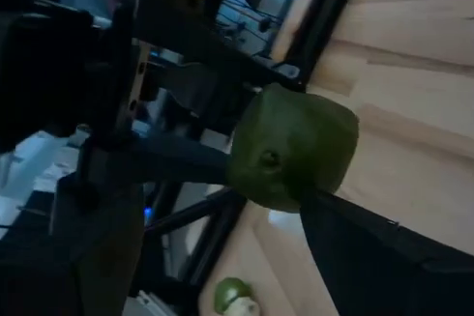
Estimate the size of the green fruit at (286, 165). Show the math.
Actual size ≈ 4.9 cm
Edge pixels: (272, 208), (310, 95)
Size in the image = sqrt((310 - 272)^2 + (208 - 95)^2) = 119 px
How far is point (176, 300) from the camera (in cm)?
56.2
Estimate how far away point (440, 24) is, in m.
0.284
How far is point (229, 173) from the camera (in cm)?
13.6
